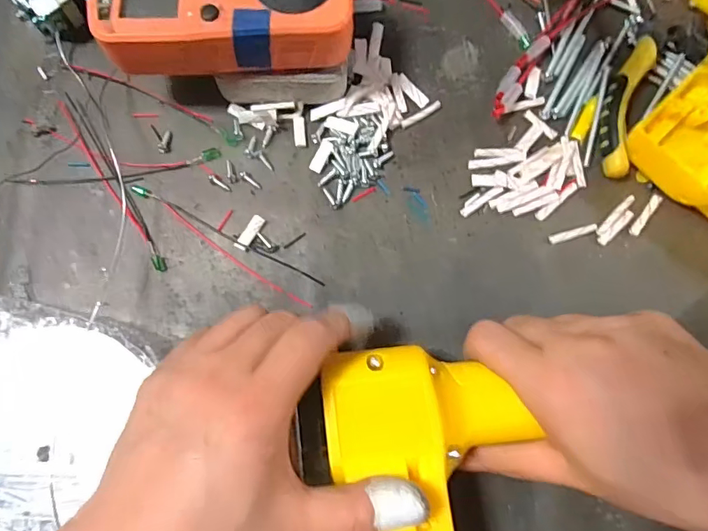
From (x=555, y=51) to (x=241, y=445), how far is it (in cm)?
28.5

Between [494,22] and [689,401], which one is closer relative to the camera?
[689,401]

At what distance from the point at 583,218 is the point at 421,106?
11.3 centimetres

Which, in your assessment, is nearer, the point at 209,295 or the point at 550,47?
the point at 209,295

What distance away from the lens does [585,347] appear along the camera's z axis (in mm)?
198

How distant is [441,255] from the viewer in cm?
27.0

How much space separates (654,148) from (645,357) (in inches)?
5.06

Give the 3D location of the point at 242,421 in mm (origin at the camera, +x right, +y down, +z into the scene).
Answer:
(-41, 57, 171)

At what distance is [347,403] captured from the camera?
20.5cm

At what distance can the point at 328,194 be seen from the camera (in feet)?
0.885

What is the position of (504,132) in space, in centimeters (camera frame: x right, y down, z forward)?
(8.8, -7.9, 28.7)

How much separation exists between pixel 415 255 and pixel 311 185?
72mm

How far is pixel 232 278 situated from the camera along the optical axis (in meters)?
0.261

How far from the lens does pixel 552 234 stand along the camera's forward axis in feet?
0.900

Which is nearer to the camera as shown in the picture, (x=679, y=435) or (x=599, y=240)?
(x=679, y=435)

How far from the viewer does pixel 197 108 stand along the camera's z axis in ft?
0.908

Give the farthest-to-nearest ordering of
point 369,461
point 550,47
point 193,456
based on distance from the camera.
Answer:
point 550,47, point 369,461, point 193,456

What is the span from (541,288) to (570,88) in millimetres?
123

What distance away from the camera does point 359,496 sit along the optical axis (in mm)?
180

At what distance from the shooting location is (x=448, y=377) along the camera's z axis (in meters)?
0.218

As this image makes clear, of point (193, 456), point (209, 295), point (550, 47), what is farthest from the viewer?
point (550, 47)

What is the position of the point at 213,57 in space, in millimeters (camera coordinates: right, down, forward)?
(-71, -105, 231)

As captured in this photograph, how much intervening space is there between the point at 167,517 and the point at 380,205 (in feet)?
0.606
